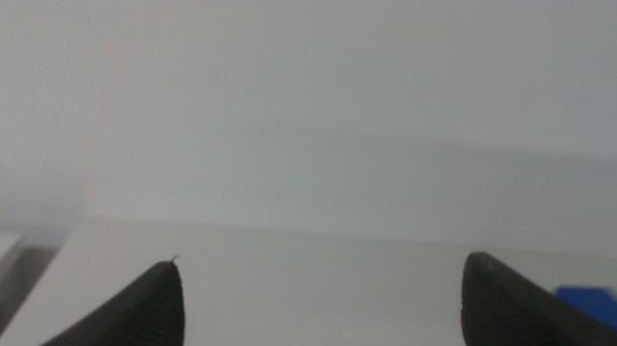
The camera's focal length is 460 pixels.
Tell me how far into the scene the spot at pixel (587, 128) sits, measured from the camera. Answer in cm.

roughly 66.8cm

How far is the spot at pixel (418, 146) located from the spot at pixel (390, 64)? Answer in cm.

roughly 12.8cm

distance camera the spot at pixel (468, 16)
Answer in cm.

roughly 58.2cm

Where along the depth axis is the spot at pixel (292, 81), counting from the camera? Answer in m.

roughly 0.592m

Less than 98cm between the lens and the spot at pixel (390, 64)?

yes

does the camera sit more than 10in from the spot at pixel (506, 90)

yes

